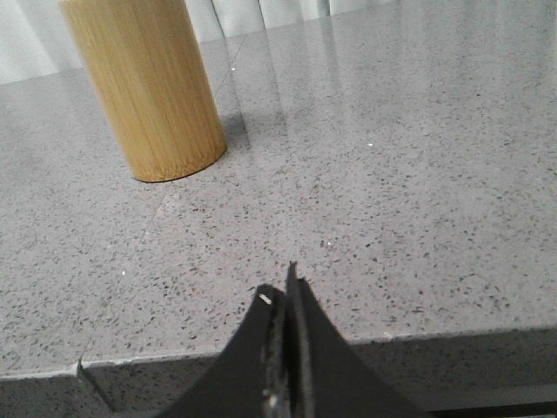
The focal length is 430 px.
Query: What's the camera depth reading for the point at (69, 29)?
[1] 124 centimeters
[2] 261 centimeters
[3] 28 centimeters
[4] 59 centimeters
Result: [3]
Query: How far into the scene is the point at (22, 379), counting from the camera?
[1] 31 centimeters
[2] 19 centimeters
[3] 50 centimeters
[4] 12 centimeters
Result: [2]
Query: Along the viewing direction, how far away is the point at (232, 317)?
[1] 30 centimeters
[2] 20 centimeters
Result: [2]
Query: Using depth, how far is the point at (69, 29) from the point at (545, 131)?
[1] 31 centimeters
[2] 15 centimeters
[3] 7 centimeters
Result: [1]
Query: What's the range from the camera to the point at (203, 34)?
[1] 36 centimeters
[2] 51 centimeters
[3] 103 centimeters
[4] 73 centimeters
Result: [4]
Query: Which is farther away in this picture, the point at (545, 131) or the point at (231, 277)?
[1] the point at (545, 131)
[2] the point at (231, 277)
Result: [1]
